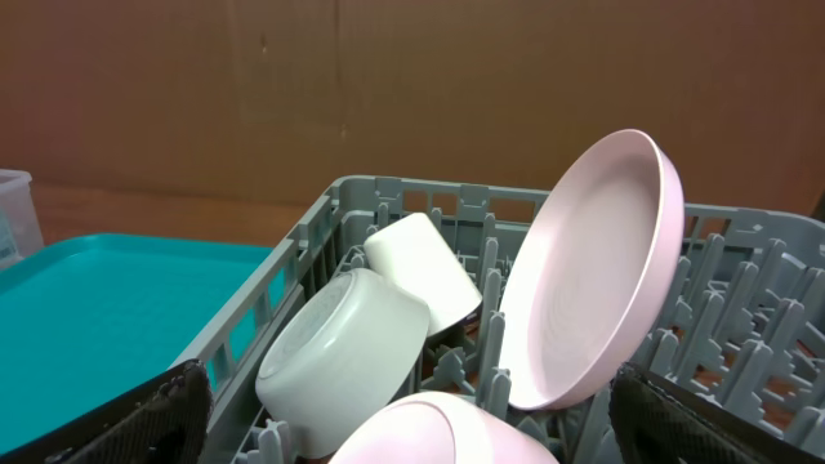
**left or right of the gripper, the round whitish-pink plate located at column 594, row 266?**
Right, I think.

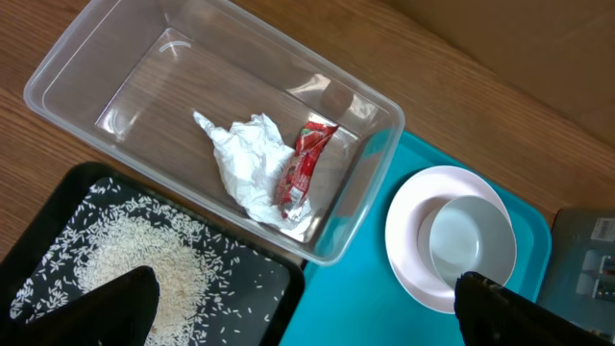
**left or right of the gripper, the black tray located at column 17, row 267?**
Left, I think.

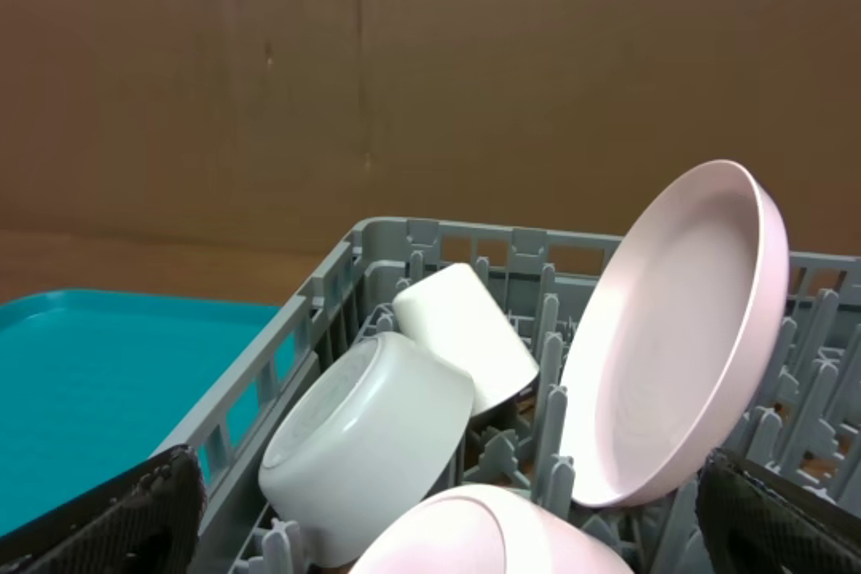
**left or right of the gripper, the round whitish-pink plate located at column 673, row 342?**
Right, I think.

